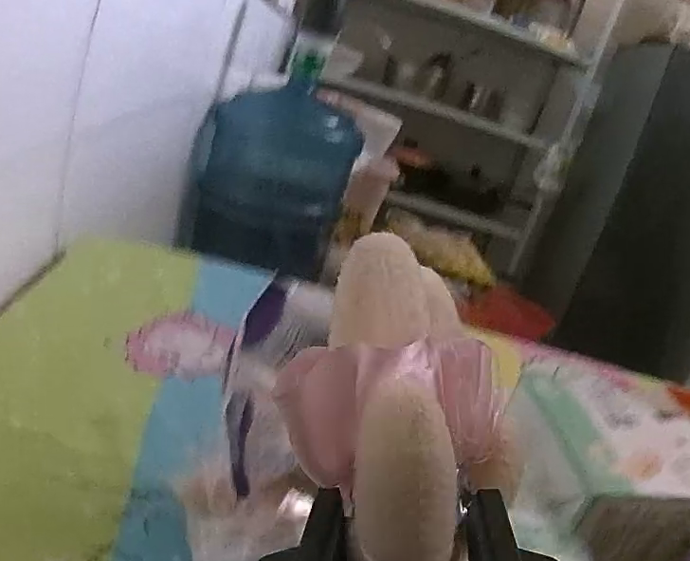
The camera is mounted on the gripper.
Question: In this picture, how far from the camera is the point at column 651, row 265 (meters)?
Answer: Looks like 1.94 meters.

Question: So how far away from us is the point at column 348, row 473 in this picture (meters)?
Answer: I'd estimate 0.10 meters.

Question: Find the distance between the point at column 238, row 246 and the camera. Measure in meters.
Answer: Somewhere near 1.01 meters.

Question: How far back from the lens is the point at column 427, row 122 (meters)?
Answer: About 2.22 meters from the camera.

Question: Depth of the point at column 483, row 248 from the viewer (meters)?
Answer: The depth is 2.24 meters.

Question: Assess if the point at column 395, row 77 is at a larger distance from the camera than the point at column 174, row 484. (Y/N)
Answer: Y

